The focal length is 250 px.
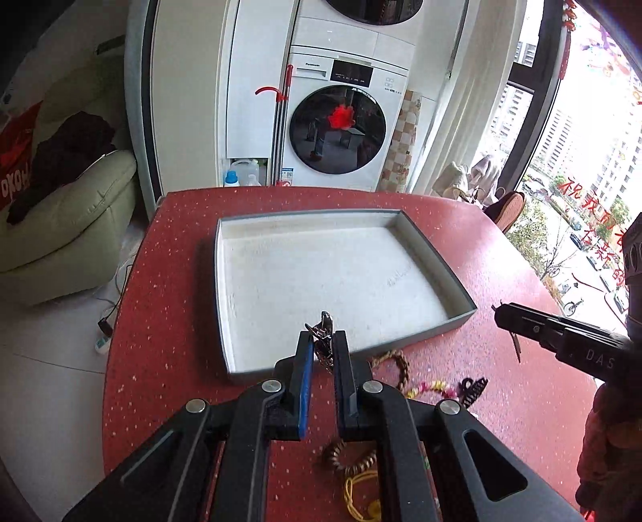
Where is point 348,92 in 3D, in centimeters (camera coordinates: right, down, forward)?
(11.5, -86.5, 93.8)

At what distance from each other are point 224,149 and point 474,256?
3.757ft

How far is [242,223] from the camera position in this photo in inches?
12.94

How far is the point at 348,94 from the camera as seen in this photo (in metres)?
0.951

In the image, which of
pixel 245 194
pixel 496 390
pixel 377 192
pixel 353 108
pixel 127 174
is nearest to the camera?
pixel 496 390

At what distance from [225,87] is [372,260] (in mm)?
1063

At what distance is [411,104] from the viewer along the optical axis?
1072 millimetres

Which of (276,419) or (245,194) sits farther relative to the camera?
(245,194)

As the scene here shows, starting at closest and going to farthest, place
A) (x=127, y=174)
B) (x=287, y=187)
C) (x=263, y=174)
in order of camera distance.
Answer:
(x=287, y=187) < (x=127, y=174) < (x=263, y=174)

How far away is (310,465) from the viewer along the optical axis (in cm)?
17.5

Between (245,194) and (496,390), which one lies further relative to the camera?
(245,194)

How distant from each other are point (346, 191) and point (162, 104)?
0.764 metres

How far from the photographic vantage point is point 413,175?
1428 millimetres

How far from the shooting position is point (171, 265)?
0.298 meters

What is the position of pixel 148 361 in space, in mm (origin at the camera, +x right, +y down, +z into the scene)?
(-190, 94, 208)

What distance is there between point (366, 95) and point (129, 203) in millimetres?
1173

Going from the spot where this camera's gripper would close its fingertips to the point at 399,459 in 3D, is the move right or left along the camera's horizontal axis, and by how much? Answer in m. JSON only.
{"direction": "right", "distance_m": 0.018}

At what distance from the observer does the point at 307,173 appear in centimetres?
125.5

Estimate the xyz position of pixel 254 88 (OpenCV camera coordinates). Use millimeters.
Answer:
(-316, -856, 868)

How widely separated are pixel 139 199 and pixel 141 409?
1.119 metres

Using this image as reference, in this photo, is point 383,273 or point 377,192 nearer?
point 383,273

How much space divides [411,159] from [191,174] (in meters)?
1.218

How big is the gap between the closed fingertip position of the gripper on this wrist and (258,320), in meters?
0.155

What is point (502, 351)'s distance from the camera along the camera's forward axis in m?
0.287

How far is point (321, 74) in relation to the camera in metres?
0.850

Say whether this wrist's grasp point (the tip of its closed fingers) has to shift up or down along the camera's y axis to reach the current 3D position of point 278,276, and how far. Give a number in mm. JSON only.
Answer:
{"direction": "up", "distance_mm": 33}

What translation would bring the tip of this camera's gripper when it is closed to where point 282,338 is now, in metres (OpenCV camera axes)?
(-0.044, 0.034, 0.126)
